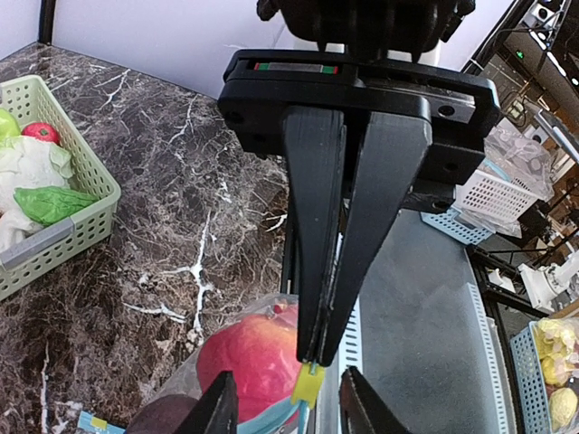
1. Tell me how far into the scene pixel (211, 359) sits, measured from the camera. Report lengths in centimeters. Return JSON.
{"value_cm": 15.4}
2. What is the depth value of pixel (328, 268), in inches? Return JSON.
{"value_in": 3.5}
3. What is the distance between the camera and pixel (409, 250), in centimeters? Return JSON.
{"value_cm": 58.4}
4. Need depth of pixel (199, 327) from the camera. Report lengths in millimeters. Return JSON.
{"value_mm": 322}
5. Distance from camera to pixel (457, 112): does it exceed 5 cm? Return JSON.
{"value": true}
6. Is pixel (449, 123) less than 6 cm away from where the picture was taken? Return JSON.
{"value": false}
